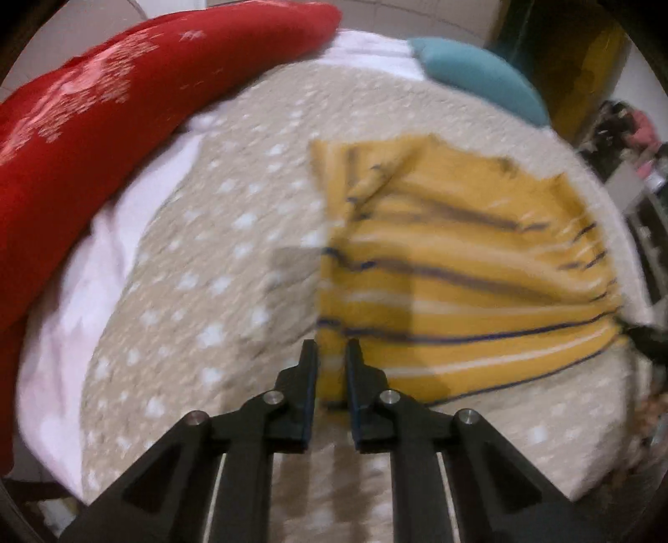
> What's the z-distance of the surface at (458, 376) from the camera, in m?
0.145 m.
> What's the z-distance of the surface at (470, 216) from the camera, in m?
0.208 m.
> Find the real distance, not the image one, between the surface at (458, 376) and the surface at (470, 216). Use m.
0.145 m.
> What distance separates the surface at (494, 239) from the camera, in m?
0.199 m.
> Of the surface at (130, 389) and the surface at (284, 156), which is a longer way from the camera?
The surface at (284, 156).
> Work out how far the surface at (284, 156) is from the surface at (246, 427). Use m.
0.240 m.
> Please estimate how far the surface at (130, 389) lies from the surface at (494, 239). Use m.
0.312 m.
